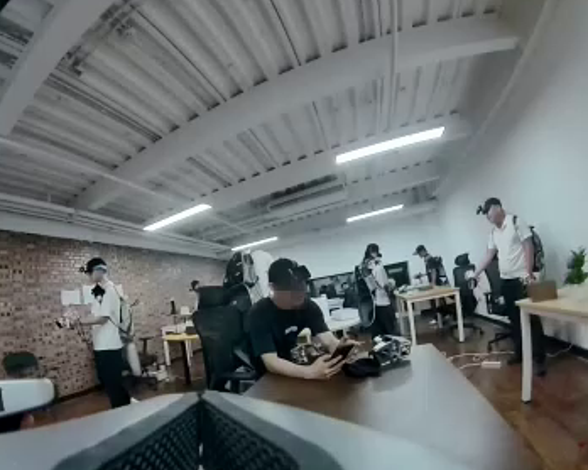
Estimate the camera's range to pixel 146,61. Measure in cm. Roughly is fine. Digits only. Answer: 163
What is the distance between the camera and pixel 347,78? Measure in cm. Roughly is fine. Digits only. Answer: 213
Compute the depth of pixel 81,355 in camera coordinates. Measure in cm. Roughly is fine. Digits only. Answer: 250
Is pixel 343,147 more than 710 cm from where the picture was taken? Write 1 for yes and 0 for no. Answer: 0
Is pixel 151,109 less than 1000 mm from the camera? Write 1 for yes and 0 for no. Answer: 0
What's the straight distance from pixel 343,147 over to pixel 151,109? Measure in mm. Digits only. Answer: 2644
